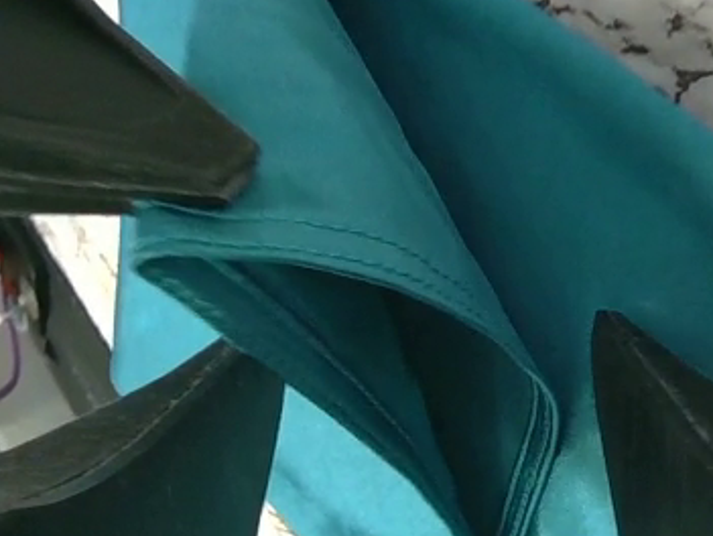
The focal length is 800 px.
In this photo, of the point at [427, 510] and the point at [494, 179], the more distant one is the point at [427, 510].
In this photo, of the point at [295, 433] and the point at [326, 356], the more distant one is the point at [295, 433].
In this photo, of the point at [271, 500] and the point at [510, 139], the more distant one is the point at [271, 500].
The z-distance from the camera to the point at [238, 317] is 12.0 cm.
